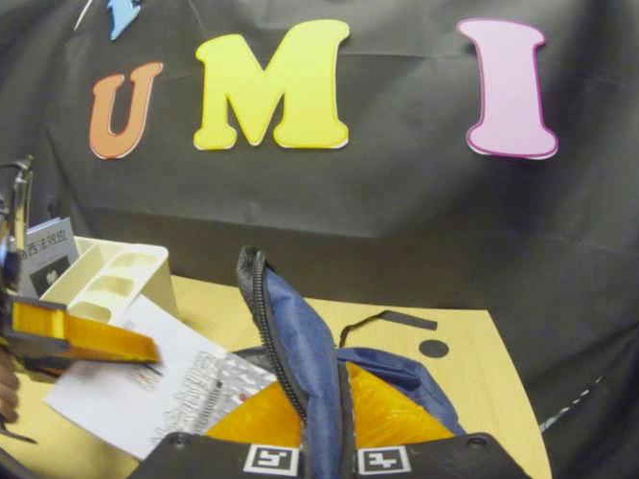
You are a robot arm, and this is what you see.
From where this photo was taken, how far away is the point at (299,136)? 22.1 inches
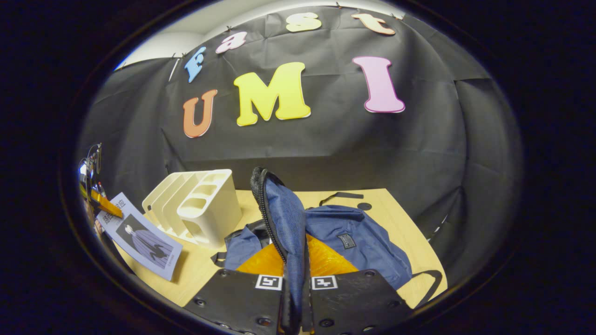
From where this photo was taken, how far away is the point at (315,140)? 22.3 inches
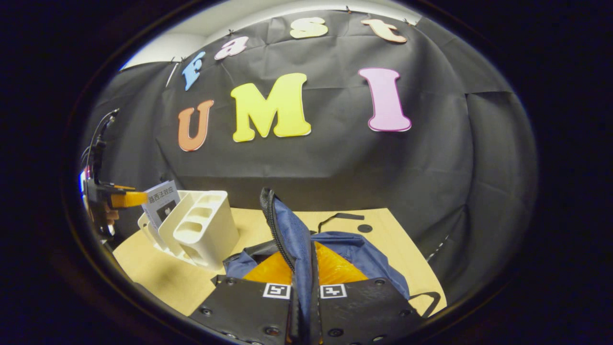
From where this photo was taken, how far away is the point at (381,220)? 21.6 inches
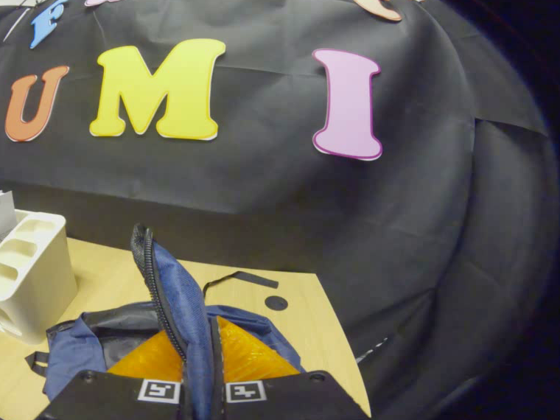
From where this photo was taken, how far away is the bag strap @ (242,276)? 22.9 inches
